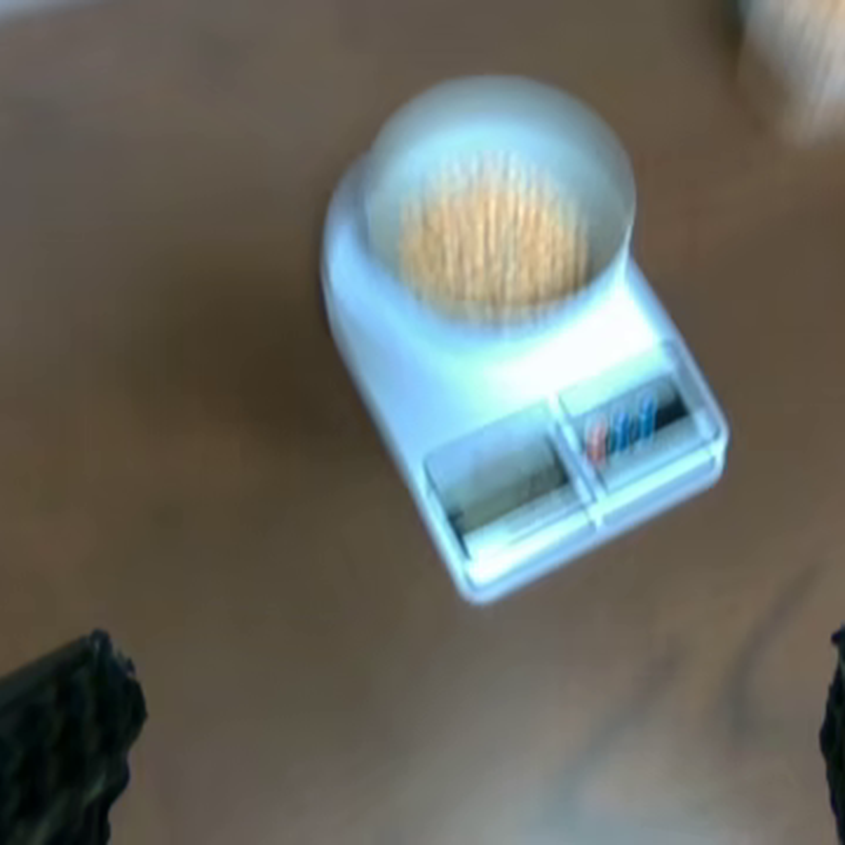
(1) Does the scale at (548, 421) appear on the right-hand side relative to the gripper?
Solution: yes
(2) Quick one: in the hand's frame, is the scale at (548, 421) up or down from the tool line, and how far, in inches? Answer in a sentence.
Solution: You'd move 3.7 inches down.
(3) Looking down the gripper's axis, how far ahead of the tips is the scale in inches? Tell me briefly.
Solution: Approx. 10.6 inches.
